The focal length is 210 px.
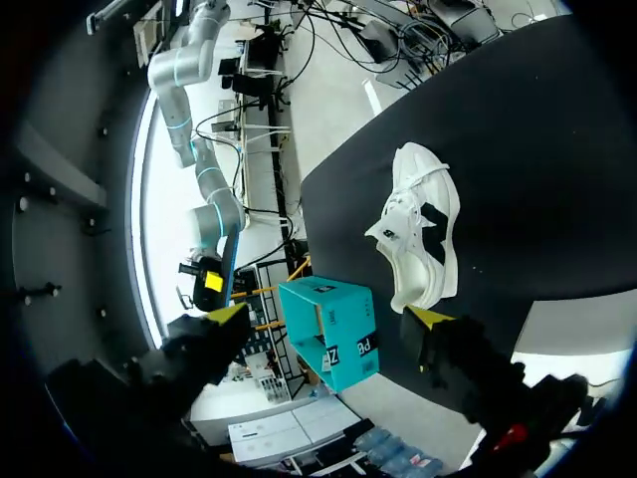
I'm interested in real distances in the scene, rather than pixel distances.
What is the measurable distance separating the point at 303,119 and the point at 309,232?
7.142ft

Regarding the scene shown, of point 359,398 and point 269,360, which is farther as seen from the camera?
point 269,360

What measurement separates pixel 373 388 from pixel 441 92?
2544 mm

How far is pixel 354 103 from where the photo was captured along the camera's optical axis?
1519 millimetres

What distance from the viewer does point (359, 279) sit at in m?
0.59

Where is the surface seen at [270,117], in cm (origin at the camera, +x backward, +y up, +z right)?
(-329.2, 211.9, -96.0)

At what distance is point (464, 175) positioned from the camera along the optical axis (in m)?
0.28

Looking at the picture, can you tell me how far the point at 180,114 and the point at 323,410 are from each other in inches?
144.41

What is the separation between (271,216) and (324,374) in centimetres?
292.3

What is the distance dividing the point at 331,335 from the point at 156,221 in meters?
3.26

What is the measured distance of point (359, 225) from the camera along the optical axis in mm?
555

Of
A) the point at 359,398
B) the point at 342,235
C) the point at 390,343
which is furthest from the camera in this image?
the point at 359,398

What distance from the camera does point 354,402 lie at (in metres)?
2.23

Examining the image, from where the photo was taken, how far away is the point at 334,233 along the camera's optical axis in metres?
0.68

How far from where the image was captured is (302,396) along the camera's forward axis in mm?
2690

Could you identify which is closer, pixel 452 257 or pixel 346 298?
pixel 452 257

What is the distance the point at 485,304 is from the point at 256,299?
2.85 m

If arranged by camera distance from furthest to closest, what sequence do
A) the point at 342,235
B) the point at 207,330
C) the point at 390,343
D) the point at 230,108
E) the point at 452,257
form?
1. the point at 230,108
2. the point at 342,235
3. the point at 390,343
4. the point at 452,257
5. the point at 207,330

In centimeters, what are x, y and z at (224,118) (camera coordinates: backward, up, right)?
(-302.4, 207.0, -176.2)

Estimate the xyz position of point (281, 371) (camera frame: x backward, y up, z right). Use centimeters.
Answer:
(-270.7, -214.4, -65.5)

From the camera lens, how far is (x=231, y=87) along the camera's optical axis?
2.30 metres

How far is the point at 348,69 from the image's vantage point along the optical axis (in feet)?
4.82

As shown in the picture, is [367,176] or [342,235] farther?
[342,235]
